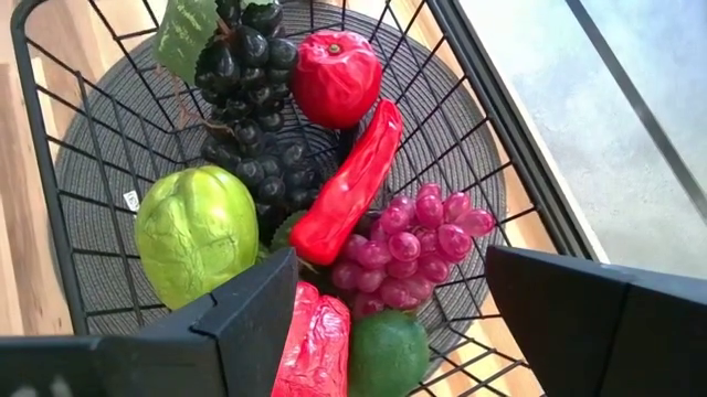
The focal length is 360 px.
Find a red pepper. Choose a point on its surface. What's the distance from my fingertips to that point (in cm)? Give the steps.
Where the fingertips would meet: at (394, 260), depth ≈ 10.9 cm
Red pepper: at (323, 229), depth ≈ 21.7 cm
Forward = object depth - fingertip depth = 21.7 - 10.9 = 10.8 cm
Right of the fingertips ≈ -3.3 cm
Down from the fingertips ≈ 0.0 cm
Straight-line distance = √(forward² + right² + down²) = √(10.8² + (-3.3)² + 0.0²) = 11.3 cm
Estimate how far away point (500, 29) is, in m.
1.480
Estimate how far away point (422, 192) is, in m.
0.242
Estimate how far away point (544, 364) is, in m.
0.080
